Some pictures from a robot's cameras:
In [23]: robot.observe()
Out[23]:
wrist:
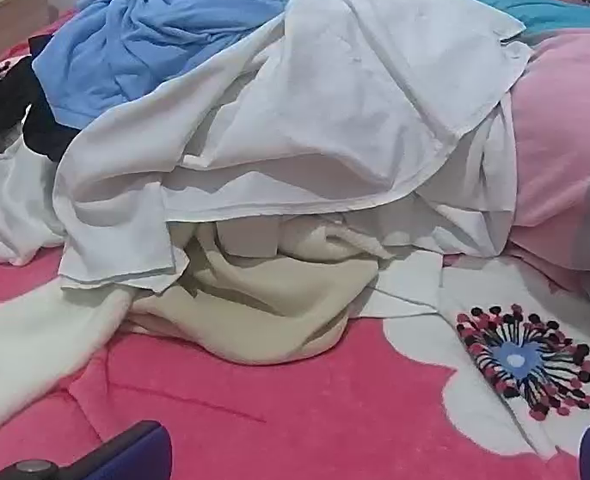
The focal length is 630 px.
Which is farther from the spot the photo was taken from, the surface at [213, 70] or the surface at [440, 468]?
the surface at [213, 70]
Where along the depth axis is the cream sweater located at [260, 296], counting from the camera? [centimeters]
46.7 cm
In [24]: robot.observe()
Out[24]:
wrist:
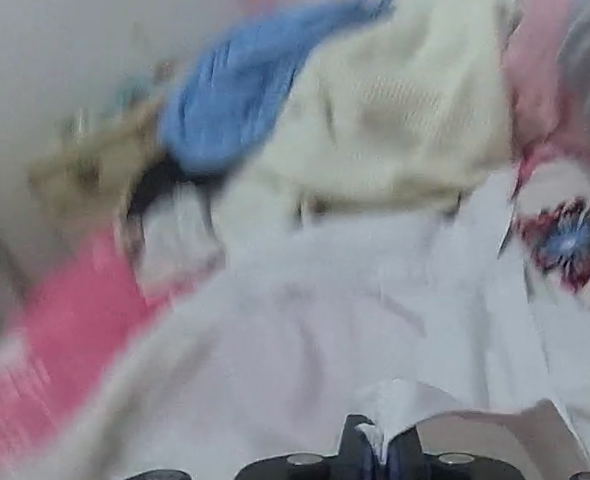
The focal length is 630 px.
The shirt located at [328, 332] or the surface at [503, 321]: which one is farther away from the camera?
the shirt located at [328, 332]
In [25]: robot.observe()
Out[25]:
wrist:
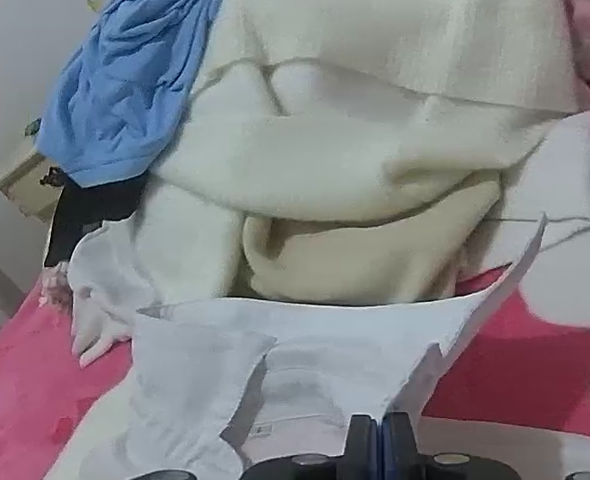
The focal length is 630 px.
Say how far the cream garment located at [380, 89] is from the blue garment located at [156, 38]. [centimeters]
16.4 cm
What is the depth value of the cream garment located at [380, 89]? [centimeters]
36.6 cm
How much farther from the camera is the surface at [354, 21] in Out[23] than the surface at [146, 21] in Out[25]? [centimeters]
10.7 cm
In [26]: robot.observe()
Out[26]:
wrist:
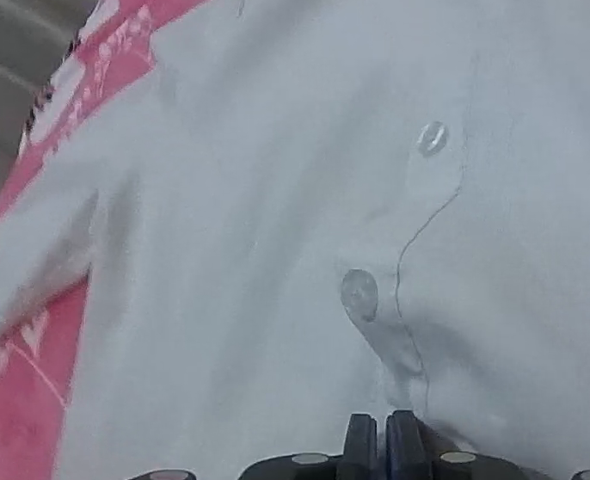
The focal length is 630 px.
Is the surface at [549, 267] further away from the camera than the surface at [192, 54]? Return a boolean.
false
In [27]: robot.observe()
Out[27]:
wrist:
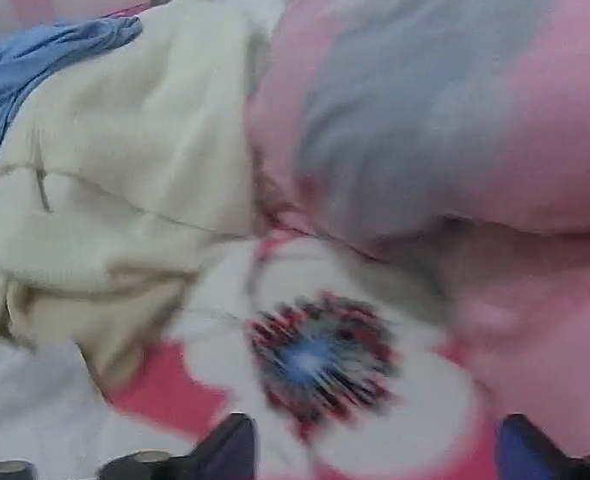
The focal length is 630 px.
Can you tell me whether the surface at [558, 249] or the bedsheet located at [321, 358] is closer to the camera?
the surface at [558, 249]
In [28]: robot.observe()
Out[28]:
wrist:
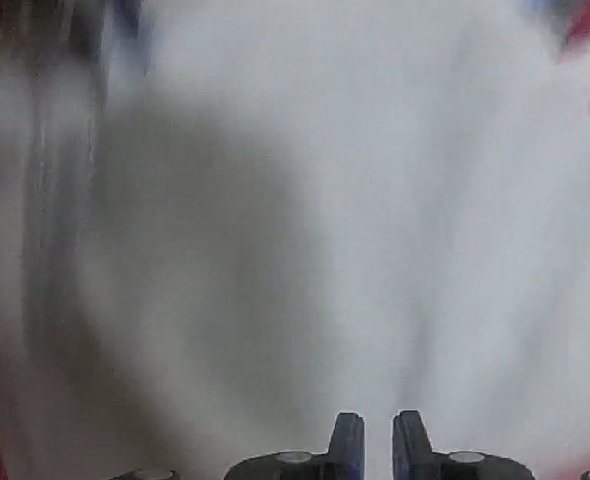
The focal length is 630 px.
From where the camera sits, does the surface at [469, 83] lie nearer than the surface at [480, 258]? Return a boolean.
false
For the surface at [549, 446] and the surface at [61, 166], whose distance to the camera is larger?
the surface at [61, 166]
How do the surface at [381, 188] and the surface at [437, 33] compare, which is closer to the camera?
the surface at [381, 188]
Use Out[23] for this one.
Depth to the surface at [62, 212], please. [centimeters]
49.2 cm
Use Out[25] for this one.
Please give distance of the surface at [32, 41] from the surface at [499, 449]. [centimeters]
165.6 cm
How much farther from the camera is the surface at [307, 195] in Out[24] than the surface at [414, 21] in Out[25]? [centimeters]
25.8 cm
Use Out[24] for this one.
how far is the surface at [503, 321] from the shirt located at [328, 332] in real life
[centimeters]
15.3 cm
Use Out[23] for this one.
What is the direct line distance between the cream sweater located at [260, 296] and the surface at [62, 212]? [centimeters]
17.6 cm
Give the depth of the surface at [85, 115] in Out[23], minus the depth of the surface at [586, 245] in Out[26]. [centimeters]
36.1 cm
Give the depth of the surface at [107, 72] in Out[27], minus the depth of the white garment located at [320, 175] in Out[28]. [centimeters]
21.9 cm
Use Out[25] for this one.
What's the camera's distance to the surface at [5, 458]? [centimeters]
51.9 cm
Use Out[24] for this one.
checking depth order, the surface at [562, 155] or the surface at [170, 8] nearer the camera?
the surface at [562, 155]
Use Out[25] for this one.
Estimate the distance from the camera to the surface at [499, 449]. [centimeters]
22.8 cm
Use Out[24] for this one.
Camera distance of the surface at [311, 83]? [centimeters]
64.8 cm
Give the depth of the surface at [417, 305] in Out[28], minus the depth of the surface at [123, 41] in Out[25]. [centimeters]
-16.5 cm
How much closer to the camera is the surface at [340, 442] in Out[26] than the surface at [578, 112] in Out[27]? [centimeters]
4.0 cm
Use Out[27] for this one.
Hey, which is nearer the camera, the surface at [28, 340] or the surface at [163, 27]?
the surface at [28, 340]
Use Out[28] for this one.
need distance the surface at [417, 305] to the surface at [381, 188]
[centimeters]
6.4 cm
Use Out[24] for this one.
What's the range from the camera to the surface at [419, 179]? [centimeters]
58.9 cm
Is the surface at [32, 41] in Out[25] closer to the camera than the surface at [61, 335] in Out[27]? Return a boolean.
false
